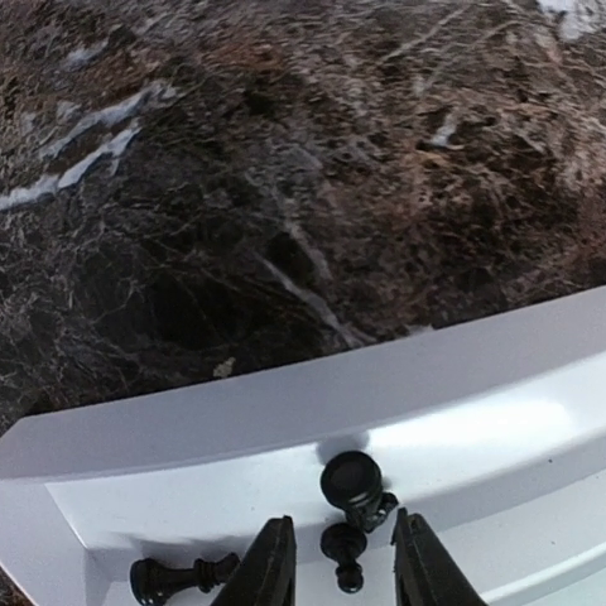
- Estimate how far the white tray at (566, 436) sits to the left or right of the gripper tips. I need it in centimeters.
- Right: 8 cm
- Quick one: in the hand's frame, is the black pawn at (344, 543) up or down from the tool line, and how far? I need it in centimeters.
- Down: 3 cm
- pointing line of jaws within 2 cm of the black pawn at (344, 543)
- No
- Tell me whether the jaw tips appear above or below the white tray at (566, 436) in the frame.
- Below
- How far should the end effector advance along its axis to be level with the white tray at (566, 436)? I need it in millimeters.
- Around 40 mm
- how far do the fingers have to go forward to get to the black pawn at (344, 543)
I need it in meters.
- Around 0.02 m
